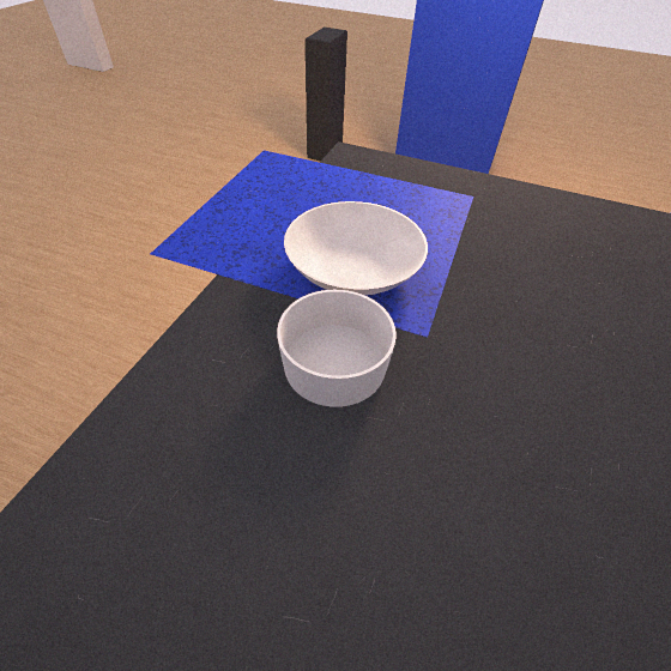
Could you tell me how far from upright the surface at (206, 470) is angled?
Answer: 90 degrees.
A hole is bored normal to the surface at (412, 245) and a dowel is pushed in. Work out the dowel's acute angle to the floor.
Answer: 35 degrees.
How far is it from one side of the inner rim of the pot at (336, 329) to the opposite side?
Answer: 11.0 cm.
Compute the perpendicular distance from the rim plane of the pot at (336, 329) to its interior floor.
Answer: 4.9 cm.
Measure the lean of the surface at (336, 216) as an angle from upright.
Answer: 34 degrees.
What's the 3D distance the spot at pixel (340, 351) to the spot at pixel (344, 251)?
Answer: 17.7 cm.
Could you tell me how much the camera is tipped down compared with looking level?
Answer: 49 degrees.
